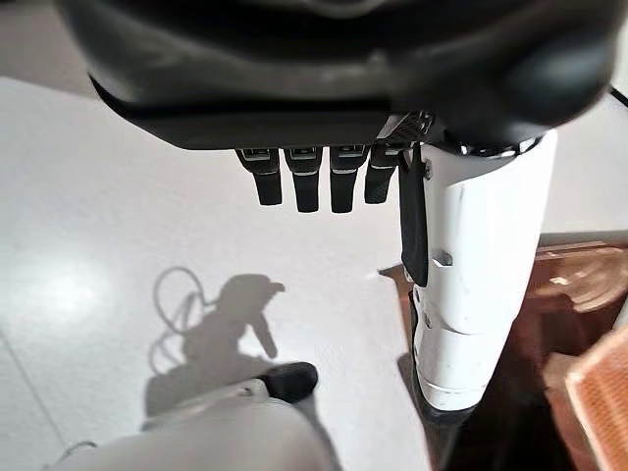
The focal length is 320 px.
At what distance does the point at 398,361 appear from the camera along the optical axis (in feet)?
2.10

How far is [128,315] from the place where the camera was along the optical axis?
568 mm

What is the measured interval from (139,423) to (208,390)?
11.2 cm

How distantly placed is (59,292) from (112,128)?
353 millimetres

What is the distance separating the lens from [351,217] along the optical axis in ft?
2.39

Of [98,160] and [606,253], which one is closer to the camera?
[606,253]

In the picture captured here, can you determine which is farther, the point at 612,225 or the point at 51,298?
the point at 612,225

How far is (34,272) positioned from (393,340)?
679 millimetres

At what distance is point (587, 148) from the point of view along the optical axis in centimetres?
99.1

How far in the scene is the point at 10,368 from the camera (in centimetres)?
50.5

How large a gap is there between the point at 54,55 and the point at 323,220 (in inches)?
28.09

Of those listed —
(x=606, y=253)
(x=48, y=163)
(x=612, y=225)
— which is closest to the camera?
(x=606, y=253)

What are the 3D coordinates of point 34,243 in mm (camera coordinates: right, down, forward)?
(-526, 22, 576)

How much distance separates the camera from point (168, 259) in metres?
0.61

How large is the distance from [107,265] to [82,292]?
59mm

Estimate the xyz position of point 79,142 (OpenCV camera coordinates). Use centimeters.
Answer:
(-50.5, -18.5, 65.7)

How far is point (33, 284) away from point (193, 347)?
0.30 meters

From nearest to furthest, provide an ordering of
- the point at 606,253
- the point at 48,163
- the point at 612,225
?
the point at 606,253 < the point at 48,163 < the point at 612,225

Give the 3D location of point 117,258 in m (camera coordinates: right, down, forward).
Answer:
(-0.387, 0.050, 0.596)

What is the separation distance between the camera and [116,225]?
0.62 meters

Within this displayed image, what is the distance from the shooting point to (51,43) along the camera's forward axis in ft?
2.36

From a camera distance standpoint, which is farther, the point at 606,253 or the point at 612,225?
the point at 612,225

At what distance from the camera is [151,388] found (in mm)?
537
